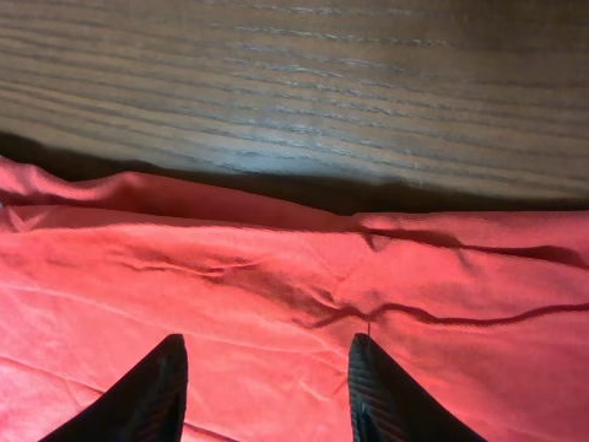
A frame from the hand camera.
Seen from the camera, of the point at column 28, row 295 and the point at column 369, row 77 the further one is the point at column 28, row 295.
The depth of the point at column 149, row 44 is 17.3 cm.
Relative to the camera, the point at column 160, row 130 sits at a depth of 18.8 cm.
